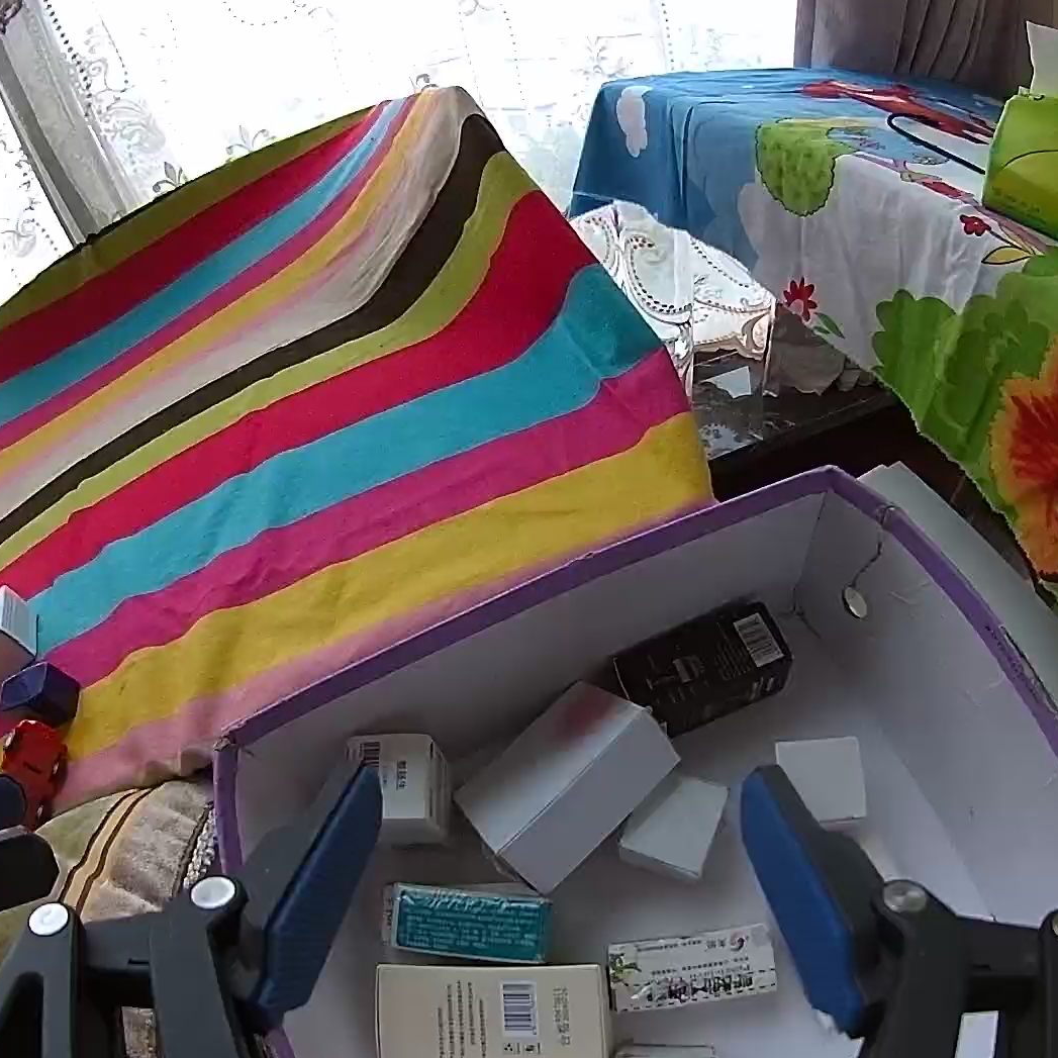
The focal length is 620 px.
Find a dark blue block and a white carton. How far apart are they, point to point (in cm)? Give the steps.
Dark blue block: pixel (44, 693), depth ≈ 24.1 cm
White carton: pixel (594, 753), depth ≈ 25.3 cm
Difference in the image plane ≈ 28.6 cm
Depth difference = 25.3 - 24.1 = 1.2 cm
Straight-line distance = √(difference in the image plane² + depth difference²) = √(28.6² + 1.2²) = 28.6 cm
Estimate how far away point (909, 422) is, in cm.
101.8
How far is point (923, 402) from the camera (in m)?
0.319
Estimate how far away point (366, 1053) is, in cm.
20.6
